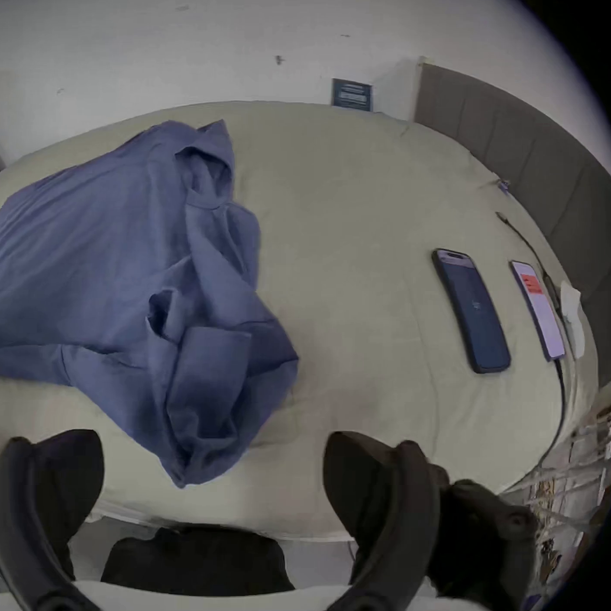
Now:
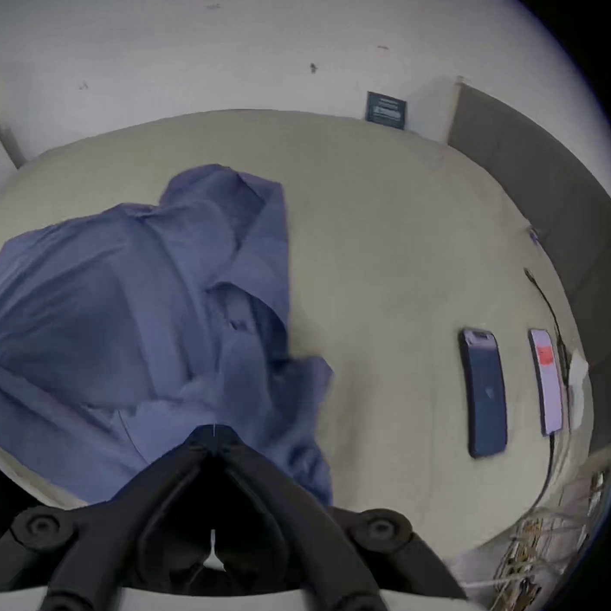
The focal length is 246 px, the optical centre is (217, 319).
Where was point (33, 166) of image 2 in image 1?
[13, 168]
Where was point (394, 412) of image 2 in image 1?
[372, 320]
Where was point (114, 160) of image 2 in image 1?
[88, 151]
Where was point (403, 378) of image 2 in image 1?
[375, 287]
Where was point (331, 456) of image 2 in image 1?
[306, 365]
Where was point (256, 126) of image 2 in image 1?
[222, 113]
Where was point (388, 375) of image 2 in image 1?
[358, 284]
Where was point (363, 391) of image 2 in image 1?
[332, 299]
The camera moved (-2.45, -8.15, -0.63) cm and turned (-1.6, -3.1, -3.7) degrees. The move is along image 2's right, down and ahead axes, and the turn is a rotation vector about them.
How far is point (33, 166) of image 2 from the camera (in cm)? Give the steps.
In image 1: (13, 168)
Lens distortion: too large to triangulate
Depth ≈ 80.3 cm
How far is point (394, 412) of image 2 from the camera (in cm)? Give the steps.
In image 1: (372, 320)
Lens distortion: too large to triangulate
Depth ≈ 17.8 cm
